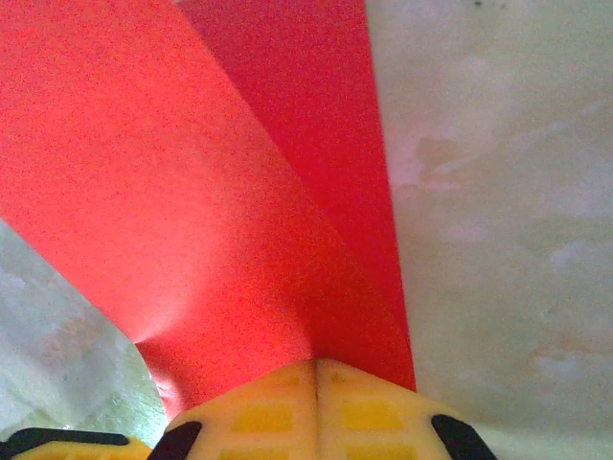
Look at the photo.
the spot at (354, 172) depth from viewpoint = 2.9 inches.
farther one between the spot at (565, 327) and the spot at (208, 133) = The spot at (208, 133).
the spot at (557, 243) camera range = 2.4 inches.
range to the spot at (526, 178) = 2.4 inches.
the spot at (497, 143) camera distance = 2.4 inches.
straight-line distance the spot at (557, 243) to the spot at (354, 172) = 1.4 inches.
